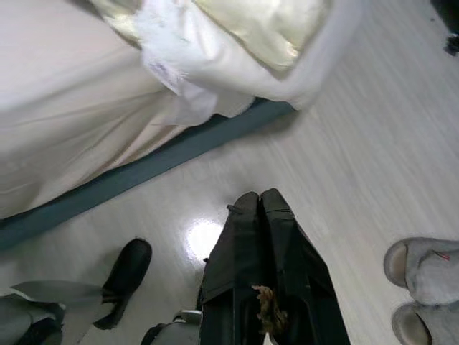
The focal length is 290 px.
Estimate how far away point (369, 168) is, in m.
0.697
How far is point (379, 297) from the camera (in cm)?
62.7
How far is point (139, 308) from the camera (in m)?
0.617
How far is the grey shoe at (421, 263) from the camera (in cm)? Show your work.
True span ≈ 13.5 cm
Endpoints: (421, 238), (421, 302)
Span in the image = 302 − 238 = 64 px
Distance = focal length × true span / span in the image = 290 × 13.5 / 64 = 61.2 cm
